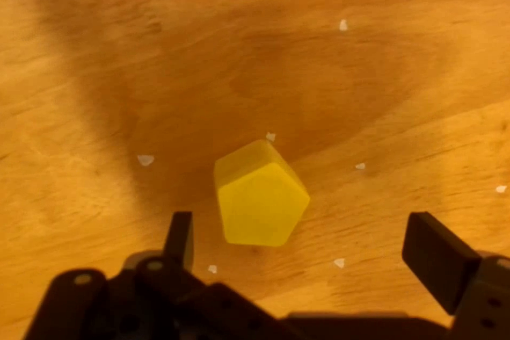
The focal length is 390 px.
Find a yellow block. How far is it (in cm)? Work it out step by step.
Position in the image: (263, 207)
Opposite edges: (253, 141), (272, 246)
Span in the image = sqrt((272 - 253)^2 + (246 - 141)^2) = 107 px
Physical span: about 5.1 cm
Depth = focal length * physical span / span in the image = 390 * 5.1 / 107 = 18.6 cm
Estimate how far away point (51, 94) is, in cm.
18.0
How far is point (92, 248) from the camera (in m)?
0.209
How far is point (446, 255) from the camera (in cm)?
13.1
